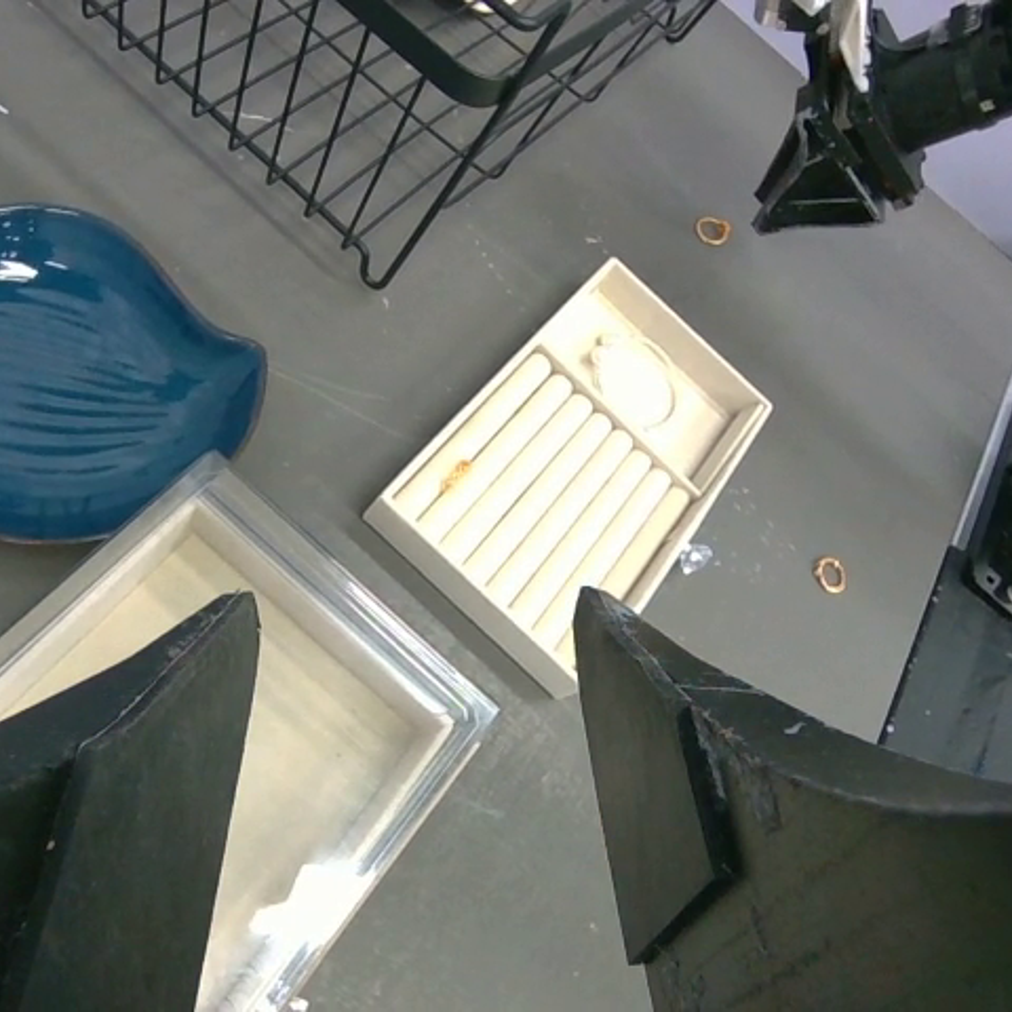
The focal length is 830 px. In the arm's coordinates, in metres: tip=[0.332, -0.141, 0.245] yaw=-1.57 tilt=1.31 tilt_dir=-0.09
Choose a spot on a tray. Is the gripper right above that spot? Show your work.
Tray: at (591, 458)
Spot straight below the gripper: (269, 752)
Gap right in the image: about 0.167 m
Gap up in the image: about 0.165 m
Image right, in the arm's axes = (cos(yaw), sin(yaw)) = (cos(-1.57), sin(-1.57)) = (0.001, -1.000)
Image up, in the arm's axes = (-sin(yaw), cos(yaw)) = (1.000, 0.001)
Move = gap right * image right + gap up * image up = 0.167 * (0.001, -1.000) + 0.165 * (1.000, 0.001) = (0.165, -0.167) m
Target = tip + move = (0.332, -0.141) + (0.165, -0.167) = (0.497, -0.308) m
Length of the move = sqrt(0.165^2 + (-0.167)^2) = 0.235 m
Lined up (within 0.02 m)? 0.235 >= 0.02, so no
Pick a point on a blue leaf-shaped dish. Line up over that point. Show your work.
Blue leaf-shaped dish: at (9, 353)
Spot straight below the gripper: (269, 752)
Gap right in the image: about -0.126 m
Gap up in the image: about 0.168 m
Image right, in the arm's axes = (cos(yaw), sin(yaw)) = (cos(-1.57), sin(-1.57)) = (0.001, -1.000)
Image up, in the arm's axes = (-sin(yaw), cos(yaw)) = (1.000, 0.001)
Move = gap right * image right + gap up * image up = -0.126 * (0.001, -1.000) + 0.168 * (1.000, 0.001) = (0.168, 0.126) m
Target = tip + move = (0.332, -0.141) + (0.168, 0.126) = (0.500, -0.015) m
Length of the move = sqrt(0.168^2 + 0.126^2) = 0.210 m
Already lined up (within 0.02 m)? 0.210 >= 0.02, so no
